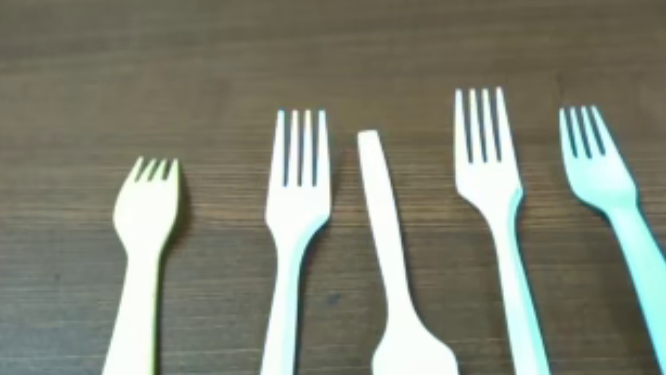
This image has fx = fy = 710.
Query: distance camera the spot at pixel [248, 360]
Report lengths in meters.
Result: 0.250 meters
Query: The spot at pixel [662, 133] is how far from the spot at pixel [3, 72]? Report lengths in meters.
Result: 0.335 meters
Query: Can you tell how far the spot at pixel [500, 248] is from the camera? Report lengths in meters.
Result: 0.274 meters
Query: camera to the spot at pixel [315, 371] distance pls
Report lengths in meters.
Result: 0.246 meters
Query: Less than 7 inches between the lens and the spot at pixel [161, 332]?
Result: no
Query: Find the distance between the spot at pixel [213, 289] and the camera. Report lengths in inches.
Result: 10.7 inches
